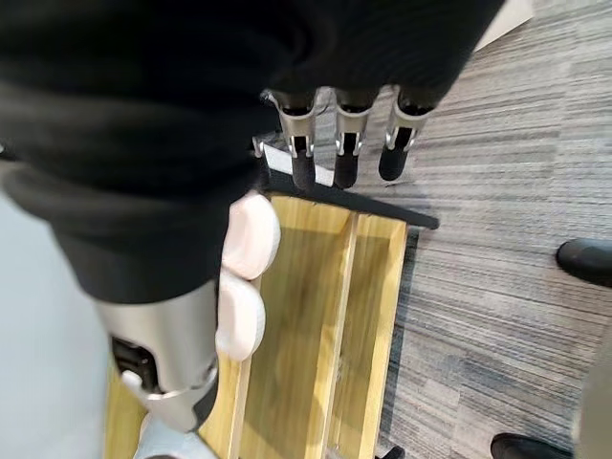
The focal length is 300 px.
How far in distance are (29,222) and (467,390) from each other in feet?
2.450

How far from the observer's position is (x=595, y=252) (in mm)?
435

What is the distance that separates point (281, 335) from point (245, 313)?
25.2 cm

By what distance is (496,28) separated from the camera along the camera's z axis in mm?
534

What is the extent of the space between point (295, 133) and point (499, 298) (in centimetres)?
57.2

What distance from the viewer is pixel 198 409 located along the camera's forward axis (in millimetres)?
72

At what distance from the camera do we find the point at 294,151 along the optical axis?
15.0 cm

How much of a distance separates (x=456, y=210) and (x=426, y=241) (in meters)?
0.083

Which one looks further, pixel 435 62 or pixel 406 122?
pixel 406 122

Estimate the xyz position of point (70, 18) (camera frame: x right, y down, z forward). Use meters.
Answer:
(-0.025, -0.025, 0.033)

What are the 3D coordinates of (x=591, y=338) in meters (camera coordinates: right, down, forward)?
(0.459, 0.145, 0.457)

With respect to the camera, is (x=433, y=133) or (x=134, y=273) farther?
(x=433, y=133)

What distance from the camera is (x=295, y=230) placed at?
51.5 centimetres

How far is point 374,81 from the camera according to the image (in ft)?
0.226

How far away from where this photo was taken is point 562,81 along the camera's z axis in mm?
490

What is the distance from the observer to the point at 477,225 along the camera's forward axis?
57.1cm

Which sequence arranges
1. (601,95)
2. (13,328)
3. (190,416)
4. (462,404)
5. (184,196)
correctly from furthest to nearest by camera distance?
(462,404), (601,95), (13,328), (190,416), (184,196)

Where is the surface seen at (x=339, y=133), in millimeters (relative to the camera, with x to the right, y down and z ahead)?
(22, -53, 144)

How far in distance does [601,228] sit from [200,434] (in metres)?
0.657

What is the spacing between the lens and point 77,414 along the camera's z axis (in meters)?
0.417

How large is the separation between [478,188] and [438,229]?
10.4 cm

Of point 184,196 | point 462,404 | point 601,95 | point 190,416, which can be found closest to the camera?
point 184,196

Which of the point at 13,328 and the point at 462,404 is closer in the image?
the point at 13,328
